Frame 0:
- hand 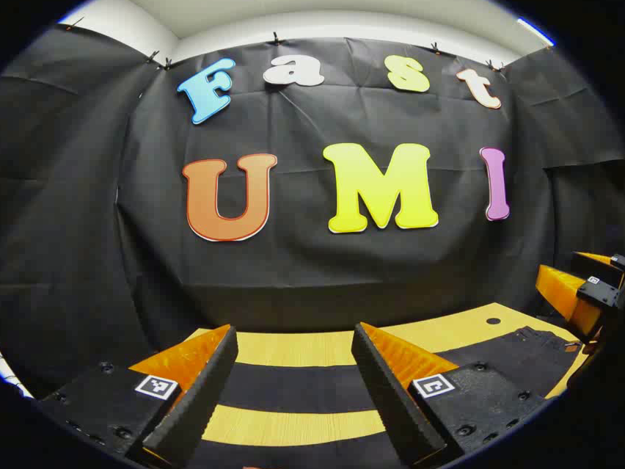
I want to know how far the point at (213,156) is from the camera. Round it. 66 cm
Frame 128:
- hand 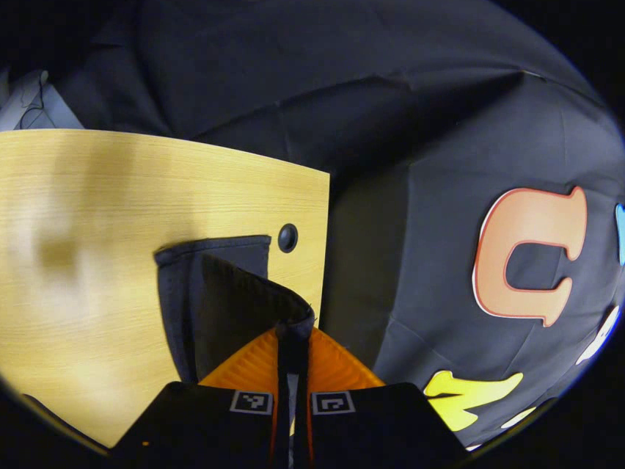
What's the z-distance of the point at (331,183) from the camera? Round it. 52 cm
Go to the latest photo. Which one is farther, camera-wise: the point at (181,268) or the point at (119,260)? The point at (181,268)
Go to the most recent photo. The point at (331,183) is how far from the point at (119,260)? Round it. 45 cm
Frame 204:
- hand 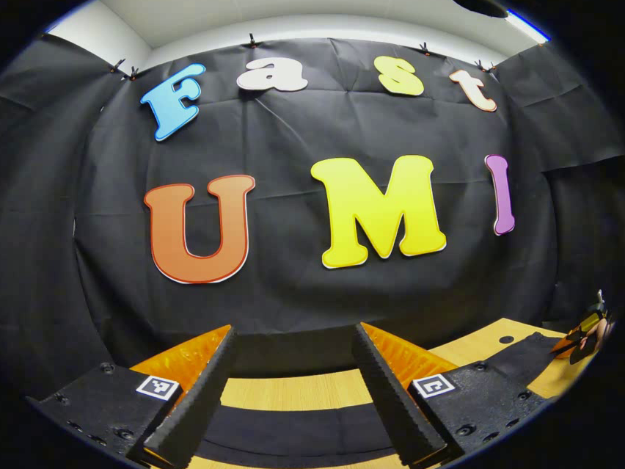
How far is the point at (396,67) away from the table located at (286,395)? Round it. 120 cm
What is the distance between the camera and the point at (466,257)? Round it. 55 cm
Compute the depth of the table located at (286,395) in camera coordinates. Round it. 43 cm
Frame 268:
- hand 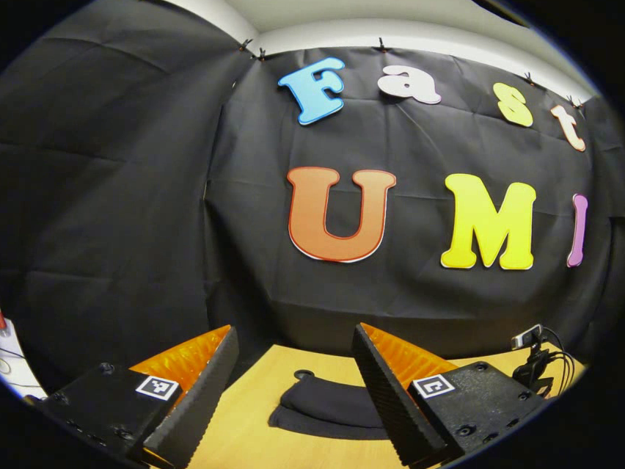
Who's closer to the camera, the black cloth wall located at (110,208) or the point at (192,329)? The black cloth wall located at (110,208)
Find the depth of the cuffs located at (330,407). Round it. 35 cm
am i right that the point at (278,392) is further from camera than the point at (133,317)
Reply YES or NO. NO
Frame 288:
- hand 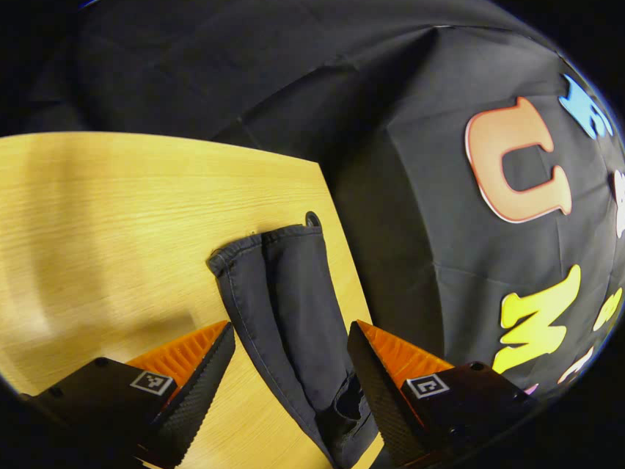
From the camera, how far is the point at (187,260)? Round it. 18 cm
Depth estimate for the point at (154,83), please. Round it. 34 cm
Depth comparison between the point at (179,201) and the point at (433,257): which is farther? The point at (433,257)
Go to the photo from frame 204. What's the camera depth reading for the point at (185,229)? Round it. 51 cm
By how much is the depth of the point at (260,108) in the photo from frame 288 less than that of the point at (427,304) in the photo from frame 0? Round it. 19 cm
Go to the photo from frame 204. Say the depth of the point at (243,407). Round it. 37 cm
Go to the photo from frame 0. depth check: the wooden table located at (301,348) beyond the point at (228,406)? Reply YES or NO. YES
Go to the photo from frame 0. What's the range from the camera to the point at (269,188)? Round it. 66 cm
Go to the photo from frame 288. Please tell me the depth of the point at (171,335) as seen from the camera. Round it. 14 cm
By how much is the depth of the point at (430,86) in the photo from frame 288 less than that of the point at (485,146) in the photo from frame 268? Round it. 20 cm
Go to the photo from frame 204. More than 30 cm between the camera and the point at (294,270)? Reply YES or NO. YES
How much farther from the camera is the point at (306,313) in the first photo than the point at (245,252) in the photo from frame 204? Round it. 16 cm
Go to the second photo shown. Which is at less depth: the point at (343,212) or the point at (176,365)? The point at (176,365)
